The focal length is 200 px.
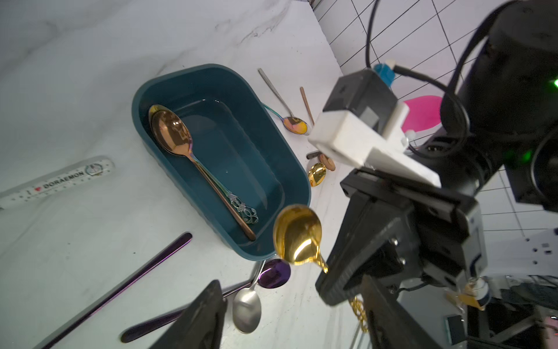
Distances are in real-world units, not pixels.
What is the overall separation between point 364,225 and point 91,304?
0.879ft

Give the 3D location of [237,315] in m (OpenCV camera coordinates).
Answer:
(-0.073, 0.182, 0.273)

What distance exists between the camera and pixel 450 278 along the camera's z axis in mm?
126

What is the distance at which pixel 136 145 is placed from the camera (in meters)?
0.24

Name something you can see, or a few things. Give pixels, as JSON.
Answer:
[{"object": "gold spoon", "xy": [298, 233]}]

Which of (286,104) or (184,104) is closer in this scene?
(184,104)

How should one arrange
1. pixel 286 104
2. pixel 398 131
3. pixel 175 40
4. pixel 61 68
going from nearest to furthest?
pixel 398 131 → pixel 61 68 → pixel 175 40 → pixel 286 104

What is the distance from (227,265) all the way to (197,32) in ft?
1.20

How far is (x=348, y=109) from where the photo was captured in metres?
0.10

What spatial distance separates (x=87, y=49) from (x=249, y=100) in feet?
0.65

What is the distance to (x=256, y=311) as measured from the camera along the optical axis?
288 millimetres

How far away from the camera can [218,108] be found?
32.2cm

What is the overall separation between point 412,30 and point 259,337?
758 millimetres

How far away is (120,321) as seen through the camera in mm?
202

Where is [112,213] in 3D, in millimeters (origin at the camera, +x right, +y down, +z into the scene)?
(-195, 40, 217)

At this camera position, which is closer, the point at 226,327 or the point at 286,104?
the point at 226,327

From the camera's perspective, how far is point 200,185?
0.913 ft

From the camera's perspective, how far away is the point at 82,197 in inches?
8.06
